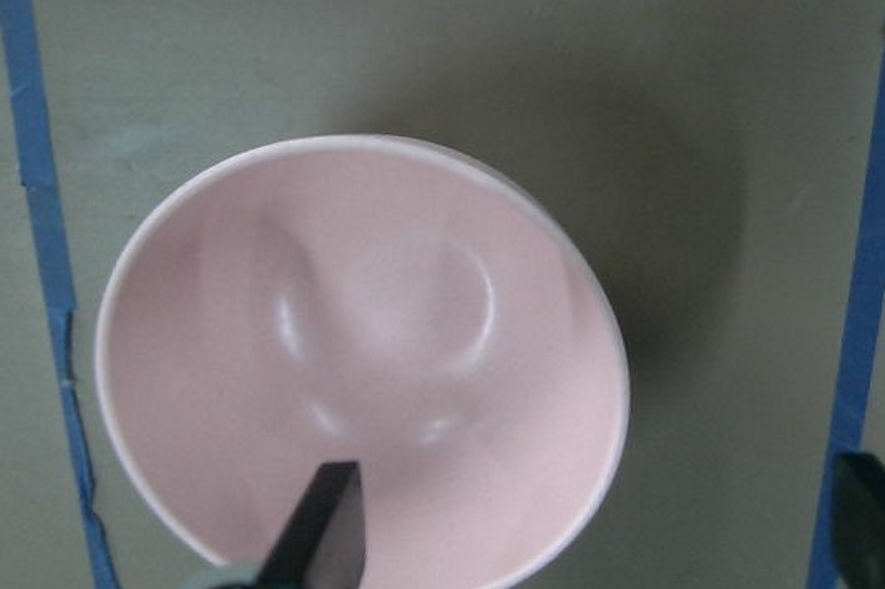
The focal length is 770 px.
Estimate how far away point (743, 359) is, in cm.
22.5
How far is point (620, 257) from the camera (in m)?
0.218
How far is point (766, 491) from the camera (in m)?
0.238
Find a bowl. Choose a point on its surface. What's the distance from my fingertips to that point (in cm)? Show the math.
Where the fingertips would meet: pixel (592, 476), depth ≈ 16.0 cm
Bowl: pixel (366, 345), depth ≈ 22.5 cm
Ahead = object depth − fingertip depth = 22.5 − 16.0 = 6.5 cm
Right of the fingertips ≈ -6.1 cm
Down from the fingertips ≈ -1.5 cm
Total distance = √(ahead² + right² + down²) = √(6.5² + (-6.1)² + (-1.5)²) = 9.0 cm
